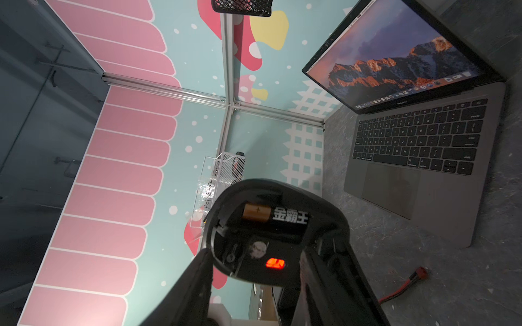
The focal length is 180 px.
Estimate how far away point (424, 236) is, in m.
0.310
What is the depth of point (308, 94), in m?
0.704
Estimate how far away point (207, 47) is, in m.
0.569
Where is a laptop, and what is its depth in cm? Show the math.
Location: (423, 91)
Endpoints: (365, 200), (448, 29)
Size in the image = √((448 − 365)² + (200 − 29)²) = 190 px
True size ≈ 33.9 cm
Depth = focal length × true size ÷ size in the image = 180 × 33.9 ÷ 190 = 32.1 cm
